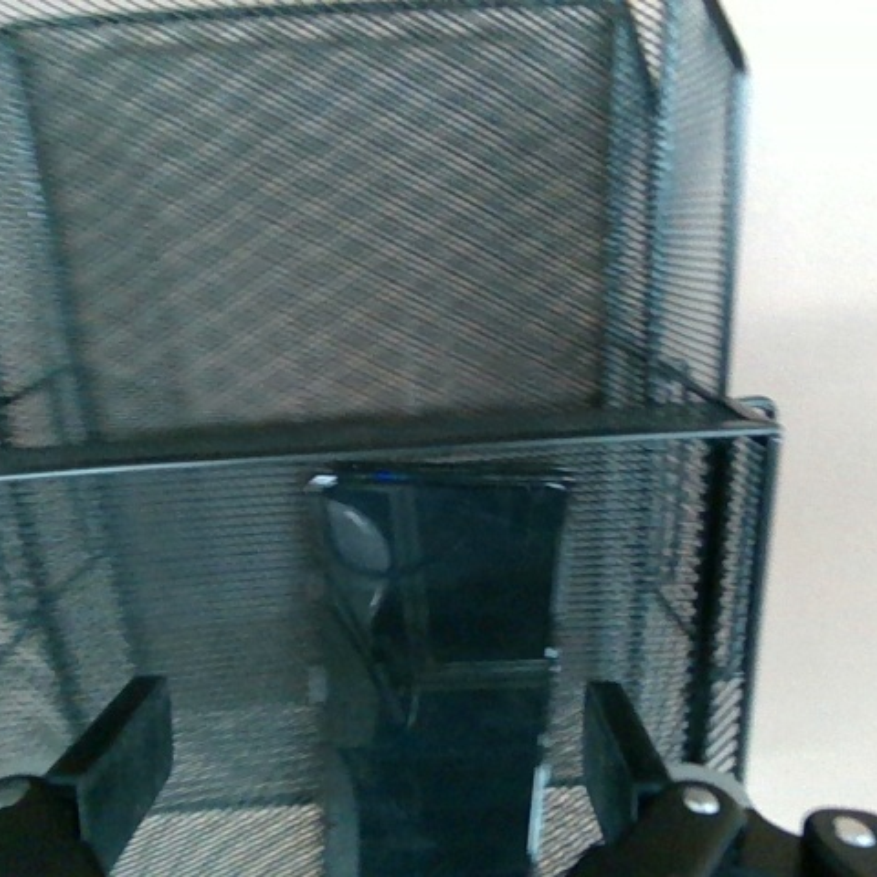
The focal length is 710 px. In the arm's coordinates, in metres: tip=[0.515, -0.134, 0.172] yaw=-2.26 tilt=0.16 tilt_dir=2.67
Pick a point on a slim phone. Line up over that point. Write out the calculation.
Slim phone: pixel (443, 623)
Spot straight below the gripper: (385, 612)
Error right in the picture ≈ 0.017 m
Error up in the picture ≈ -0.004 m
Picture right, in the arm's axes = (cos(yaw), sin(yaw)) = (cos(-2.26), sin(-2.26)) = (-0.636, -0.772)
Picture up, in the arm's axes = (-sin(yaw), cos(yaw)) = (0.772, -0.636)
Move = error right × picture right + error up × picture up = 0.017 × (-0.636, -0.772) + (-0.004) × (0.772, -0.636) = (-0.014, -0.011) m
New position = tip + move = (0.515, -0.134) + (-0.014, -0.011) = (0.501, -0.145) m
Length of the move = √((-0.014)² + (-0.011)²) = 0.018 m
Lined up already (within 0.02 m)? 0.018 < 0.02, so yes
